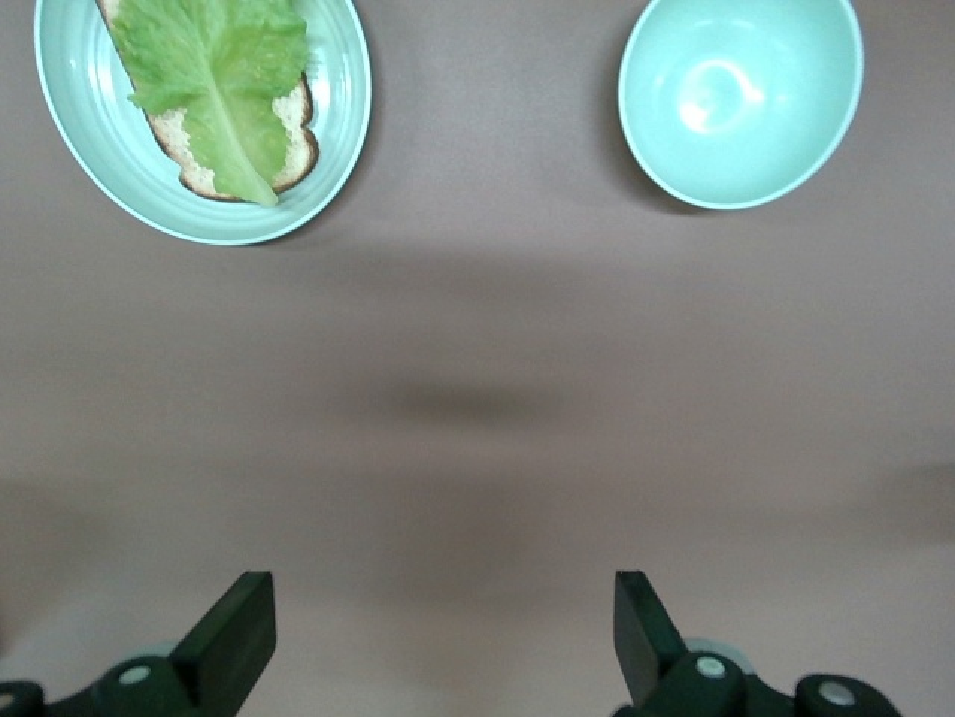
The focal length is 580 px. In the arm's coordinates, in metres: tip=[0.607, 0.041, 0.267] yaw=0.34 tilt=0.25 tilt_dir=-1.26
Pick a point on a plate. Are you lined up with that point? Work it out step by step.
Plate: at (67, 135)
Where the gripper would land: (469, 329)
Offset right in the image ≈ -0.243 m
Offset up in the image ≈ 0.136 m
Image right, in the arm's axes = (cos(yaw), sin(yaw)) = (cos(0.34), sin(0.34)) = (0.943, 0.333)
Image up, in the arm's axes = (-sin(yaw), cos(yaw)) = (-0.333, 0.943)
Move = offset right × image right + offset up × image up = -0.243 × (0.943, 0.333) + 0.136 × (-0.333, 0.943) = (-0.274, 0.047) m
New position = tip + move = (0.607, 0.041) + (-0.274, 0.047) = (0.333, 0.088) m
Length of the move = √((-0.274)² + 0.047²) = 0.278 m
Lined up (within 0.02 m)? 0.278 ≥ 0.02, so no
